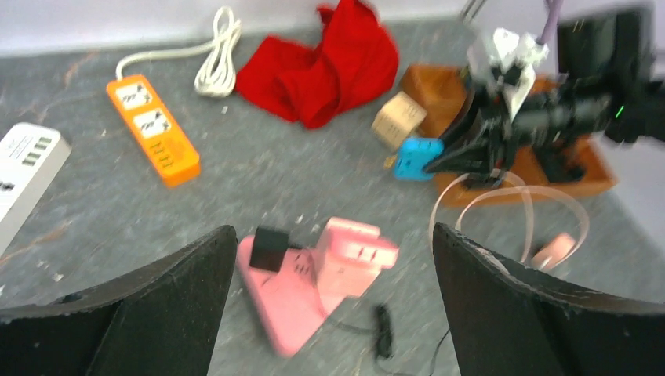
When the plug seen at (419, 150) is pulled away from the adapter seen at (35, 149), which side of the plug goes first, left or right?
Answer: Right
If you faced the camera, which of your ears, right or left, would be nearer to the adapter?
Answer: Right
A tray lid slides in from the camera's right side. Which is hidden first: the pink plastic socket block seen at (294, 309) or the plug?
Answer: The plug
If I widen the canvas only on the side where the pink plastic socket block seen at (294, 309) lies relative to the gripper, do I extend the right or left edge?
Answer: Left
